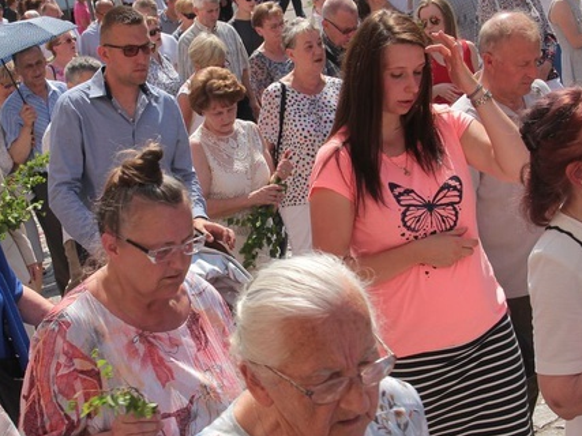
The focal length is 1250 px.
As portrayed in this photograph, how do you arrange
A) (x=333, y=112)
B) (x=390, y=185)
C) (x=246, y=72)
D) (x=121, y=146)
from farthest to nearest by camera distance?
(x=246, y=72)
(x=333, y=112)
(x=121, y=146)
(x=390, y=185)

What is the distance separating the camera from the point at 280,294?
9.04ft

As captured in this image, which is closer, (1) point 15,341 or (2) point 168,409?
(2) point 168,409

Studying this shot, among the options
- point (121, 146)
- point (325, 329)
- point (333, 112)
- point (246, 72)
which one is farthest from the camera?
point (246, 72)

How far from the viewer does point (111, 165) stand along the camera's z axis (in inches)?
238

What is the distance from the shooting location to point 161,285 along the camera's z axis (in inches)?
143

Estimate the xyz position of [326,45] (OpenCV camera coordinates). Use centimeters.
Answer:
(27, -133, 965)

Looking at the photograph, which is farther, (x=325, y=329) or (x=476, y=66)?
(x=476, y=66)

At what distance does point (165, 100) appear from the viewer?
6.18 m

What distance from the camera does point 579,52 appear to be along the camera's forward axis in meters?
9.18

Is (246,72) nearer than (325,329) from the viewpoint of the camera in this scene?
No

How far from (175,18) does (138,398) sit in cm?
1533

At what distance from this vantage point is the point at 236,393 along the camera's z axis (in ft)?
12.1

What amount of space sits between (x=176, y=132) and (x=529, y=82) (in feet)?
5.80

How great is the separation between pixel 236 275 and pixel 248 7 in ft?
31.3

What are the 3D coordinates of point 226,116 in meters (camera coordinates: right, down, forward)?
(-0.37, -0.58, 7.13)

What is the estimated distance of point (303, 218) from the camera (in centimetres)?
719

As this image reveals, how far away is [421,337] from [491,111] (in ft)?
3.31

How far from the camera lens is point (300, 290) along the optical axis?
275cm

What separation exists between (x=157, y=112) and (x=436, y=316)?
2.14 meters

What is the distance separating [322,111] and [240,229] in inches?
32.3

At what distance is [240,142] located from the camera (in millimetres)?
7169

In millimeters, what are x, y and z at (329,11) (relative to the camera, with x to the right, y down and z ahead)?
(290, -1572, 9541)
